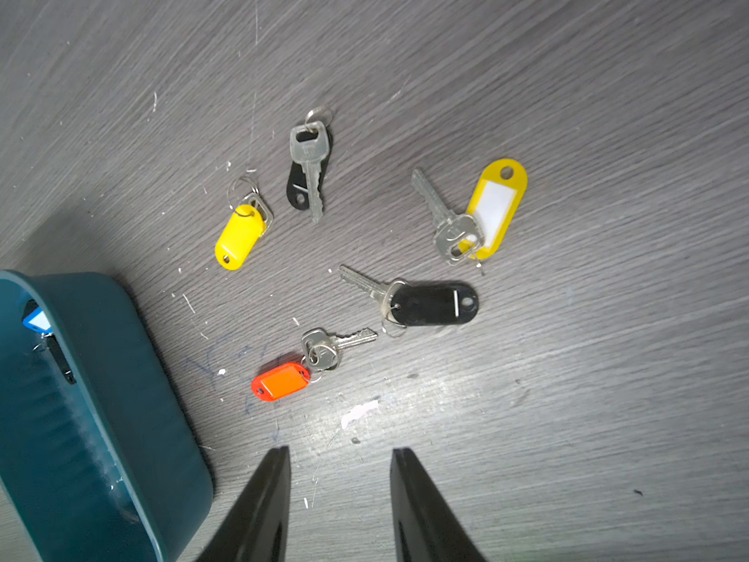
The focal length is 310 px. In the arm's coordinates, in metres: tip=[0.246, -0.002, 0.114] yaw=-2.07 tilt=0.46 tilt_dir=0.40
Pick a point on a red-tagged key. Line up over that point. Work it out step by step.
Red-tagged key: at (285, 379)
Where the gripper would land: (415, 338)
Offset right in the picture ≈ -0.089 m
Offset up in the picture ≈ -0.039 m
Picture right, in the arm's axes = (cos(yaw), sin(yaw)) = (cos(-2.07), sin(-2.07)) = (-0.479, -0.878)
Picture up, in the arm's axes = (-sin(yaw), cos(yaw)) = (0.878, -0.479)
Move = offset right × picture right + offset up × picture up = -0.089 × (-0.479, -0.878) + (-0.039) × (0.878, -0.479) = (0.008, 0.097) m
Target = tip + move = (0.246, -0.002) + (0.008, 0.097) = (0.254, 0.095) m
Length of the move = √(0.008² + 0.097²) = 0.097 m
Lined up before the move (within 0.02 m)? 0.097 ≥ 0.02, so no
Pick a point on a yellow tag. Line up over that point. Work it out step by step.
Yellow tag: at (491, 207)
Where the gripper would land: (415, 338)
Offset right in the picture ≈ 0.037 m
Offset up in the picture ≈ 0.074 m
Picture right, in the arm's axes = (cos(yaw), sin(yaw)) = (cos(-2.07), sin(-2.07)) = (-0.479, -0.878)
Picture up, in the arm's axes = (-sin(yaw), cos(yaw)) = (0.878, -0.479)
Move = offset right × picture right + offset up × picture up = 0.037 × (-0.479, -0.878) + 0.074 × (0.878, -0.479) = (0.047, -0.068) m
Target = tip + move = (0.246, -0.002) + (0.047, -0.068) = (0.293, -0.070) m
Length of the move = √(0.047² + (-0.068)²) = 0.083 m
Lined up before the move (within 0.02 m)? 0.083 ≥ 0.02, so no
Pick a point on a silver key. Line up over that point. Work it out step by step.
Silver key: at (457, 227)
Where the gripper would land: (415, 338)
Offset right in the picture ≈ 0.021 m
Offset up in the picture ≈ 0.064 m
Picture right, in the arm's axes = (cos(yaw), sin(yaw)) = (cos(-2.07), sin(-2.07)) = (-0.479, -0.878)
Picture up, in the arm's axes = (-sin(yaw), cos(yaw)) = (0.878, -0.479)
Move = offset right × picture right + offset up × picture up = 0.021 × (-0.479, -0.878) + 0.064 × (0.878, -0.479) = (0.046, -0.049) m
Target = tip + move = (0.246, -0.002) + (0.046, -0.049) = (0.292, -0.051) m
Length of the move = √(0.046² + (-0.049)²) = 0.067 m
Lined up before the move (within 0.02 m)? 0.067 ≥ 0.02, so no
